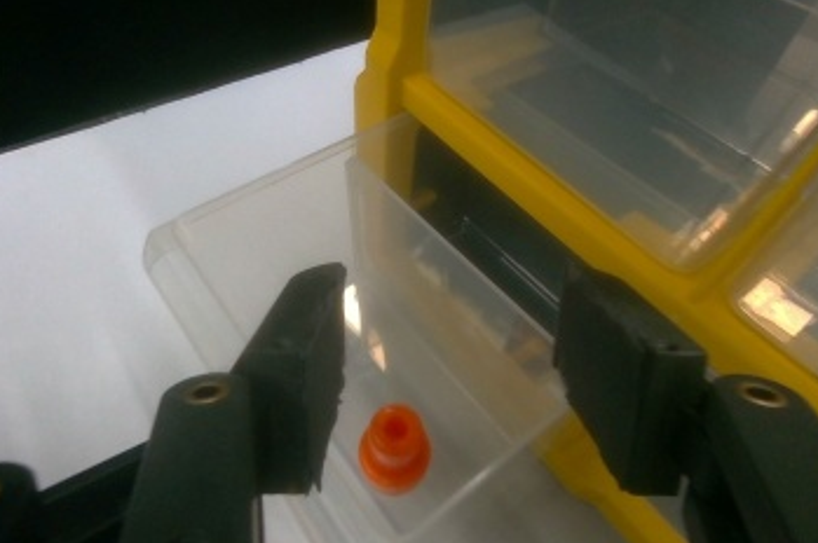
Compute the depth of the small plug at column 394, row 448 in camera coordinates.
About 6.8 inches.
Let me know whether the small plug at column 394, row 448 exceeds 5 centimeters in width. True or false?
False
